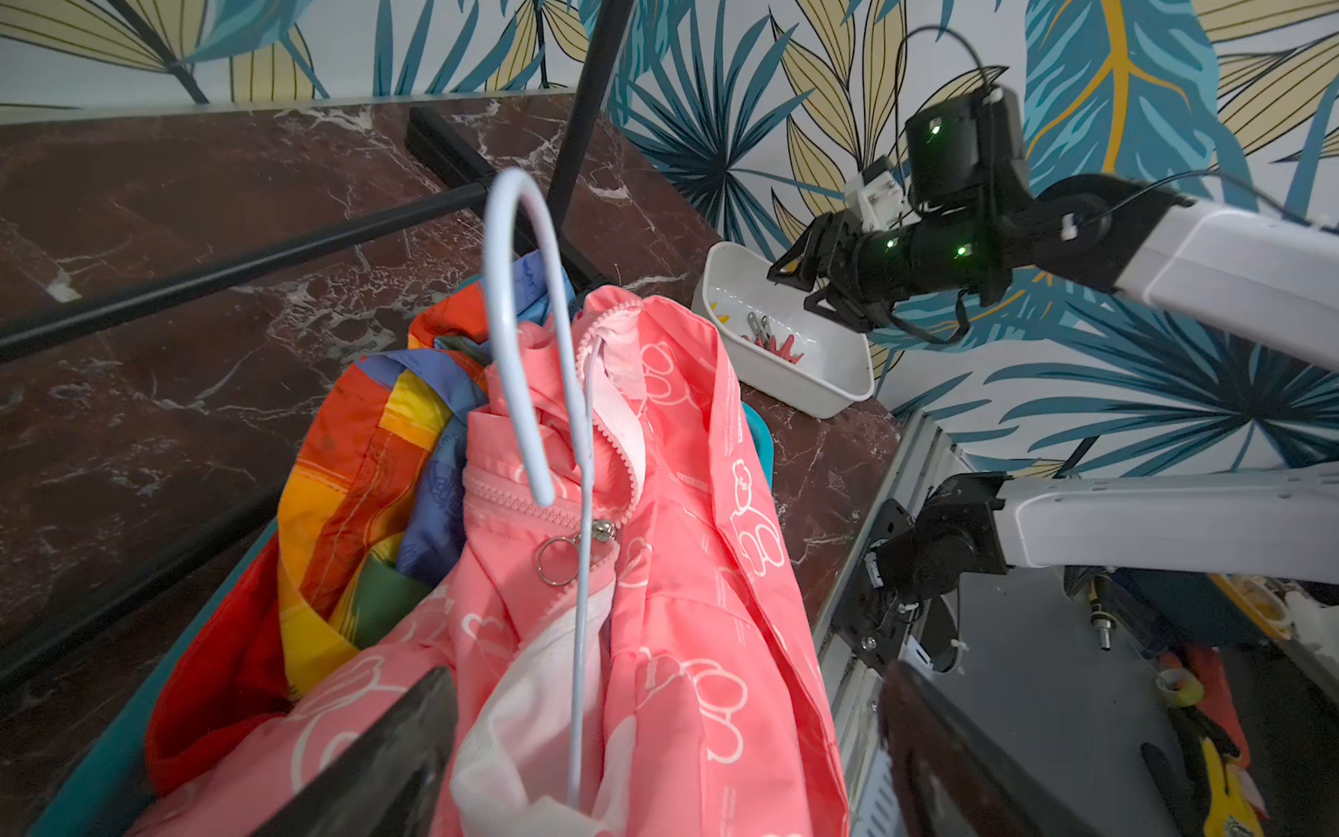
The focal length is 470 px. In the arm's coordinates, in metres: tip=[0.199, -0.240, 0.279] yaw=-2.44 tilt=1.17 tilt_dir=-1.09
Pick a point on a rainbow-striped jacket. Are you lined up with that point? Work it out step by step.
Rainbow-striped jacket: pixel (377, 464)
Going straight down, the gripper lands at: (556, 723)
Gap right in the image ≈ -0.086 m
Gap up in the image ≈ 0.101 m
Image right, in the arm's axes = (cos(yaw), sin(yaw)) = (cos(-2.44), sin(-2.44)) = (-0.764, -0.645)
Image up, in the arm's axes = (-sin(yaw), cos(yaw)) = (0.645, -0.764)
Move = gap right × image right + gap up × image up = -0.086 × (-0.764, -0.645) + 0.101 × (0.645, -0.764) = (0.131, -0.022) m
Goal = tip + move = (0.199, -0.240) + (0.131, -0.022) = (0.330, -0.262) m
Length of the move = √(0.131² + (-0.022)²) = 0.133 m
Lined up (within 0.02 m)? 0.133 ≥ 0.02, so no
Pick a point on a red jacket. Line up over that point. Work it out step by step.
Red jacket: pixel (210, 681)
Going straight down, the gripper lands at: (556, 723)
Gap right in the image ≈ -0.113 m
Gap up in the image ≈ 0.014 m
Image right, in the arm's axes = (cos(yaw), sin(yaw)) = (cos(-2.44), sin(-2.44)) = (-0.764, -0.645)
Image up, in the arm's axes = (-sin(yaw), cos(yaw)) = (0.645, -0.764)
Move = gap right × image right + gap up × image up = -0.113 × (-0.764, -0.645) + 0.014 × (0.645, -0.764) = (0.095, 0.062) m
Goal = tip + move = (0.199, -0.240) + (0.095, 0.062) = (0.294, -0.178) m
Length of the move = √(0.095² + 0.062²) = 0.113 m
Already lined up (within 0.02 m)? 0.113 ≥ 0.02, so no
